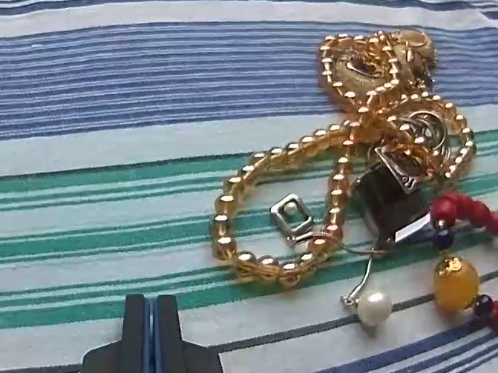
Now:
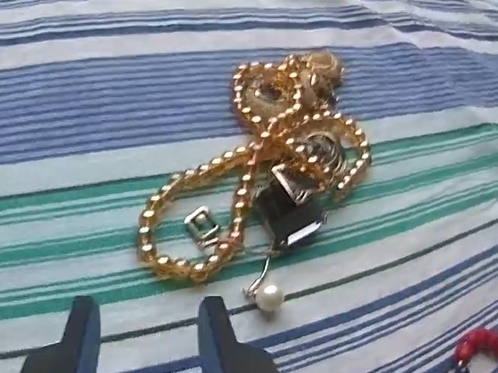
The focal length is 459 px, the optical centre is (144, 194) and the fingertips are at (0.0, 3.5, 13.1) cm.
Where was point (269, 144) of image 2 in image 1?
[369, 122]
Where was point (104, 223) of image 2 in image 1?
[169, 210]
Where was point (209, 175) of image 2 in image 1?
[300, 156]
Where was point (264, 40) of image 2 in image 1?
[349, 14]
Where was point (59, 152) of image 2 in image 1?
[115, 123]
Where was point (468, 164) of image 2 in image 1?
out of view
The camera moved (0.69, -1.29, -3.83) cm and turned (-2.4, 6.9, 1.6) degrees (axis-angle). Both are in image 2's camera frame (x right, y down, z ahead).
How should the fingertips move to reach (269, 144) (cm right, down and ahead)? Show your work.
Same point in image 1: (369, 122)
Lens distortion: too large to triangulate
Depth by eye ≈ 20.6 cm
Right of the camera ≈ 5.8 cm
Down from the camera ≈ -2.3 cm
From the fingertips = (right, down, depth) − fingertips = (5.8, -2.3, 20.6) − (0.0, 3.5, 13.1) = (5.8, -5.8, 7.5) cm
Between the fingers? no
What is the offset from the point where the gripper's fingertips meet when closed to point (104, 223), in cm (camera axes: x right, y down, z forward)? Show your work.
Same point in image 1: (169, 210)
Lens distortion: small
Corrected for the turn = (169, 210) rotated by (2.4, -6.9, -1.6) degrees = (114, 191)
Parallax in y = 191 − 223 = -32 px
Pixels from centre = 191 − 194 = -3 px
Depth = (focal length × move down − pixels from centre × move ahead) / parallax = (459 × (-1.29) − (-3) × (-3.83)) / (-32) = (-592.11 − 11.49) / (-32) = -603.6 / (-32) = 18.9 cm
Right of the camera = (x − centre x) × depth / focal length = (104 − 144) × 18.9 / 459 = -1.6 cm
Down from the camera = (y − centre y) × depth / focal length = (223 − 194) × 18.9 / 459 = 1.2 cm
From the fingertips = (right, down, depth) − fingertips = (-1.6, 1.2, 18.9) − (0.0, 3.5, 13.1) = (-1.6, -2.3, 5.8) cm
Between the fingers? no
